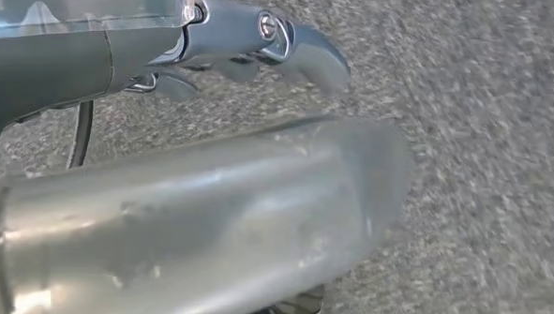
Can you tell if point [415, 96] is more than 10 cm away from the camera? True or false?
True
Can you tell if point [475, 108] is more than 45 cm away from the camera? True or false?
False
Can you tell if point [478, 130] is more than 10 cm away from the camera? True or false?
True
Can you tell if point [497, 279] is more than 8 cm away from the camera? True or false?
True
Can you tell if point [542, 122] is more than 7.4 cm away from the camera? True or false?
True
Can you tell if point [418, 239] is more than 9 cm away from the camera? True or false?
True
